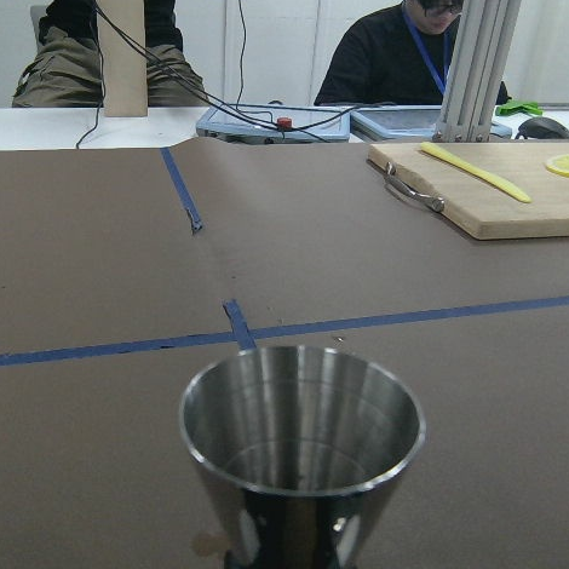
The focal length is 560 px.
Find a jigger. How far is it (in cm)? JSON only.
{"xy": [302, 436], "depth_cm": 20.5}
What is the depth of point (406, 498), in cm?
24.2
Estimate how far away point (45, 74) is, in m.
1.40
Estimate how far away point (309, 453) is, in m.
0.20
